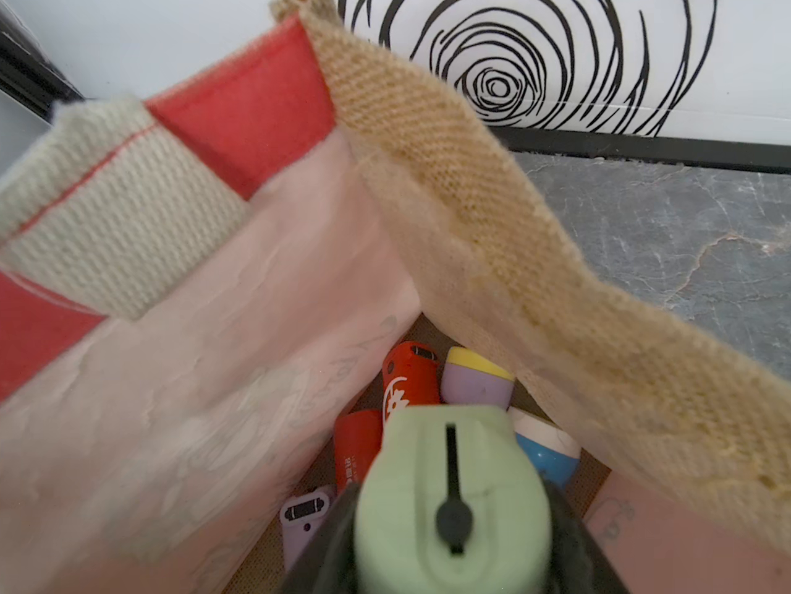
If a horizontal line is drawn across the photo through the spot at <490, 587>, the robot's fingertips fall above it.
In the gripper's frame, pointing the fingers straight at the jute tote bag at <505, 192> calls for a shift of 0.010 m to the right and 0.064 m up.
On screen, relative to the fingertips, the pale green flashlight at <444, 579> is lower.
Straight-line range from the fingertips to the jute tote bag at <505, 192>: 0.066 m.
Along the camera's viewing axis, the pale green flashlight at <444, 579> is 0.065 m out.
